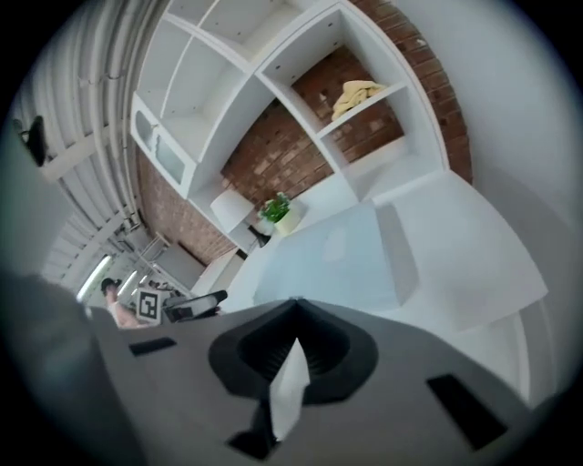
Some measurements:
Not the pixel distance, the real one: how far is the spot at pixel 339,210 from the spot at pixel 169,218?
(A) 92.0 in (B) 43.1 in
(A)
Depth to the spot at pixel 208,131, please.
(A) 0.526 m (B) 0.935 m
(A)
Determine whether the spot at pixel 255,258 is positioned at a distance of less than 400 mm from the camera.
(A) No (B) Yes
(A)
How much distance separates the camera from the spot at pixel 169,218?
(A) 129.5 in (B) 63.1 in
(B)
